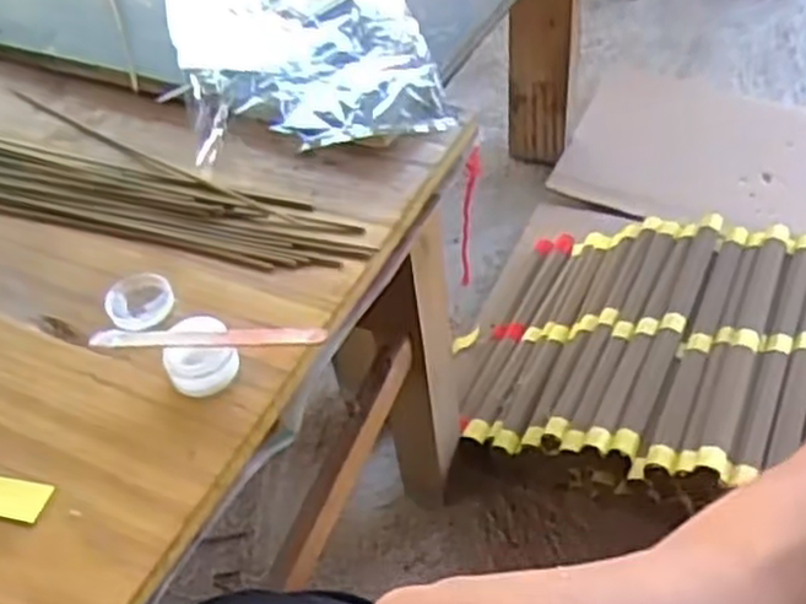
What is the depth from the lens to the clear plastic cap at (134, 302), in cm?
52.1
